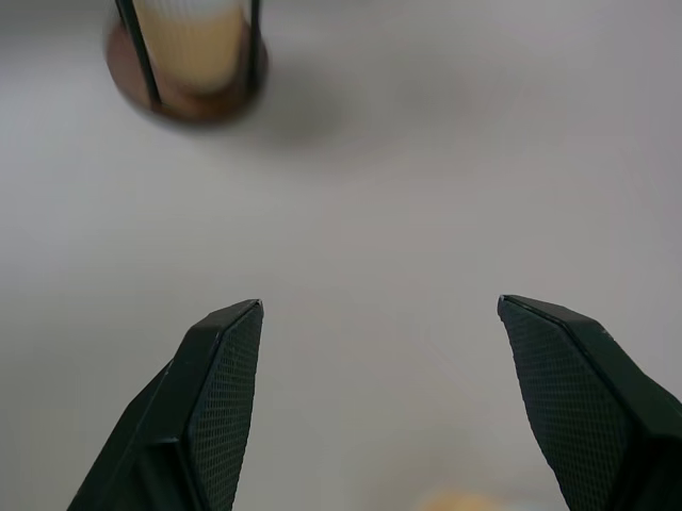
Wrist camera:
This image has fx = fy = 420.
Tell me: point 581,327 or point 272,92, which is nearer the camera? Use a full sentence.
Of the two, point 581,327 and point 272,92, the one nearest the camera is point 581,327.

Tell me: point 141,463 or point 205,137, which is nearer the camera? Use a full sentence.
Of the two, point 141,463 and point 205,137, the one nearest the camera is point 141,463.

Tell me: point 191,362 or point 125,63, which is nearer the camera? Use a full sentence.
Of the two, point 191,362 and point 125,63, the one nearest the camera is point 191,362.

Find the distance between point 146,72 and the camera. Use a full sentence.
The scene depth at point 146,72 is 9.4 in.

